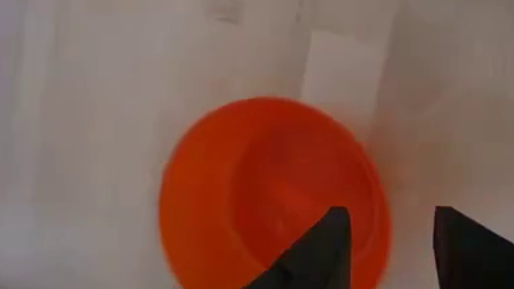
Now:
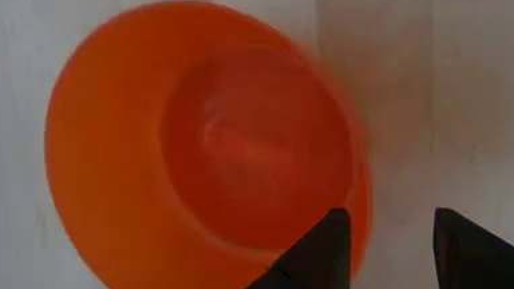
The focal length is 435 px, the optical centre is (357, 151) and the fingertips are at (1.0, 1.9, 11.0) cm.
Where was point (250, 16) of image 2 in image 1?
[320, 111]
